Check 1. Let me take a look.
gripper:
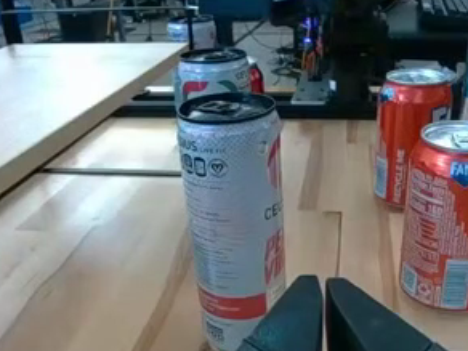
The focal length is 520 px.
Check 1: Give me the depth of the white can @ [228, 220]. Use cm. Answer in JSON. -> {"estimate_cm": 28.4}
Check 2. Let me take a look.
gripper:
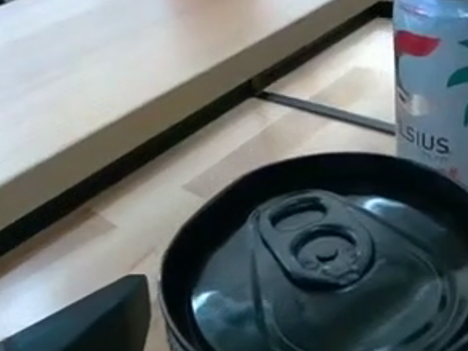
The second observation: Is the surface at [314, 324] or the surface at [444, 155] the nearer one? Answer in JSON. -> {"estimate": "surface at [314, 324]"}
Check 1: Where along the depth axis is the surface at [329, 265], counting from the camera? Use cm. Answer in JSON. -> {"estimate_cm": 41.0}
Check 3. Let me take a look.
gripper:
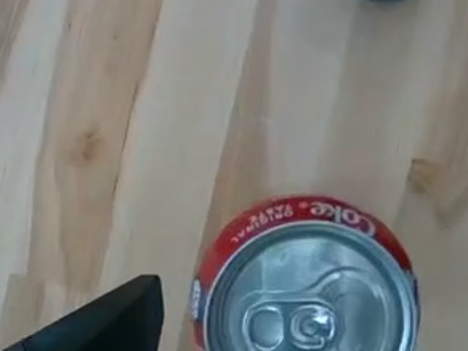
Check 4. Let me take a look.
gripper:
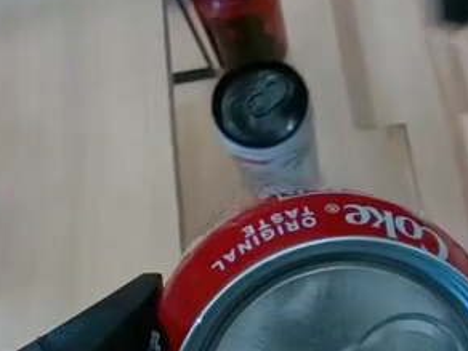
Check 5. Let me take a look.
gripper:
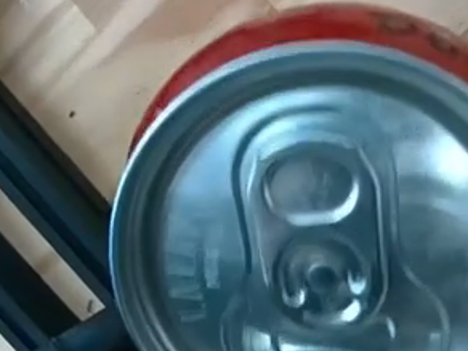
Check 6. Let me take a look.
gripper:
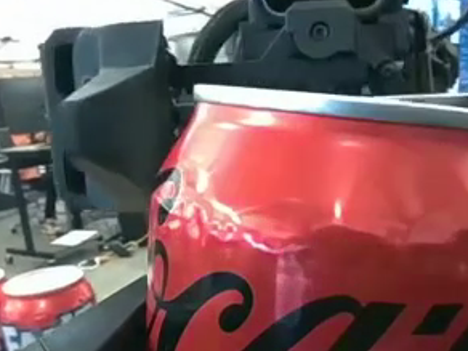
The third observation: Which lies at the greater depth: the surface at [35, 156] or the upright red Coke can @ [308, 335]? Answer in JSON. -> {"estimate": "surface at [35, 156]"}
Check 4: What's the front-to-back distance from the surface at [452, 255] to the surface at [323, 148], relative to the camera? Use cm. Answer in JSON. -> {"estimate_cm": 35.9}
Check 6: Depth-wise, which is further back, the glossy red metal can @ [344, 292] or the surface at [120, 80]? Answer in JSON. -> {"estimate": "surface at [120, 80]"}
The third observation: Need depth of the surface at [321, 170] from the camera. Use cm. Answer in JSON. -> {"estimate_cm": 24.9}
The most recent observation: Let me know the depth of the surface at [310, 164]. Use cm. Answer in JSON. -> {"estimate_cm": 6.9}
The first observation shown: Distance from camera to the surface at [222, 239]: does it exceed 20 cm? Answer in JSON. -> {"estimate": true}
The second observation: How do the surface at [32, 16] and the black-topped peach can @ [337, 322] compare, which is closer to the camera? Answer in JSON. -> {"estimate": "black-topped peach can @ [337, 322]"}
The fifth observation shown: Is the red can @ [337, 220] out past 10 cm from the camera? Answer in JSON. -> {"estimate": false}
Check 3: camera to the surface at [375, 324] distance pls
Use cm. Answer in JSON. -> {"estimate_cm": 12.7}
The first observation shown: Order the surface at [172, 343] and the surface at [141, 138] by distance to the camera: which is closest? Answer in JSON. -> {"estimate": "surface at [172, 343]"}
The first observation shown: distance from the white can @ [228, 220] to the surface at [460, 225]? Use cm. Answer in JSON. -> {"estimate_cm": 14.6}
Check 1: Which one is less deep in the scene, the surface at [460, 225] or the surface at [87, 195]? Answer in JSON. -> {"estimate": "surface at [460, 225]"}
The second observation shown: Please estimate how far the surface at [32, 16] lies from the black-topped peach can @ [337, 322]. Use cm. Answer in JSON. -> {"estimate_cm": 26.2}
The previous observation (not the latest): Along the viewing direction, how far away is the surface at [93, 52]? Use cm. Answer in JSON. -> {"estimate_cm": 19.5}
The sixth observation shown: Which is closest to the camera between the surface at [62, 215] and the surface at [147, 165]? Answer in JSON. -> {"estimate": "surface at [147, 165]"}
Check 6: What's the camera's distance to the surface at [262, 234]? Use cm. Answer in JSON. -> {"estimate_cm": 6.8}
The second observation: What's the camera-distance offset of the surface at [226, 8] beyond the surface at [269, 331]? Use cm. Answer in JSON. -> {"estimate_cm": 15.8}
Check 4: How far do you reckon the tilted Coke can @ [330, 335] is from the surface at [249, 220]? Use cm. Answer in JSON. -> {"estimate_cm": 2.2}
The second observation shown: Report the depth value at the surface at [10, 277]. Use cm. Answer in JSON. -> {"estimate_cm": 34.6}
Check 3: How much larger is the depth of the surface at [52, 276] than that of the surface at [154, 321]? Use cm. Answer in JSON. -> {"estimate_cm": 15.6}
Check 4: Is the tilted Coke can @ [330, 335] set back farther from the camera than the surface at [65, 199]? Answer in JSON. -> {"estimate": false}
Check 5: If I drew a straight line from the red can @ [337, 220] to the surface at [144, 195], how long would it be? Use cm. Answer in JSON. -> {"estimate_cm": 2.5}
